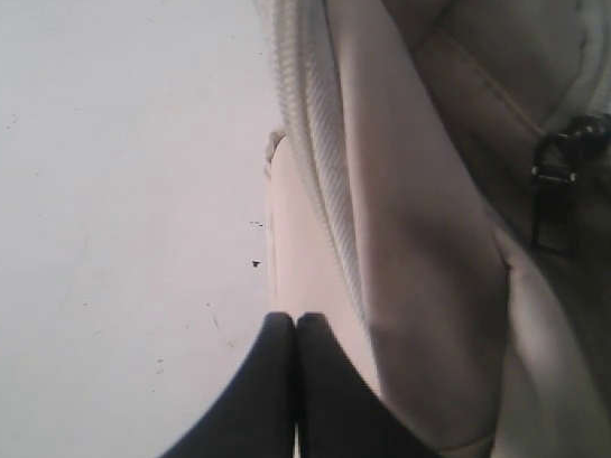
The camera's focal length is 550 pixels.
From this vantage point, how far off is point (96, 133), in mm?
about 422 mm

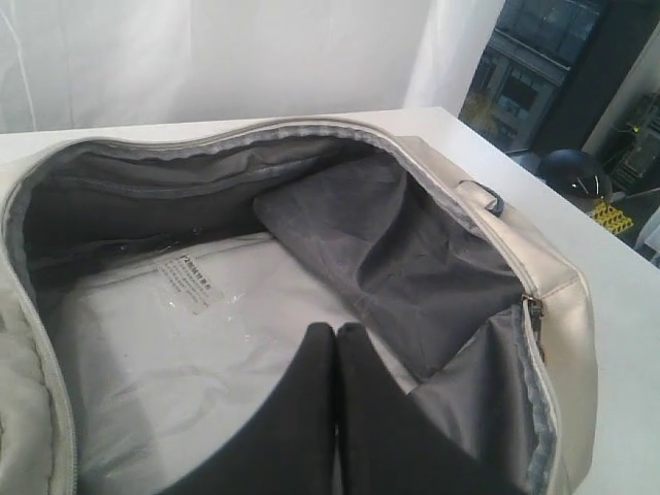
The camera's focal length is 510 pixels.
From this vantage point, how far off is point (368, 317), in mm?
about 408 mm

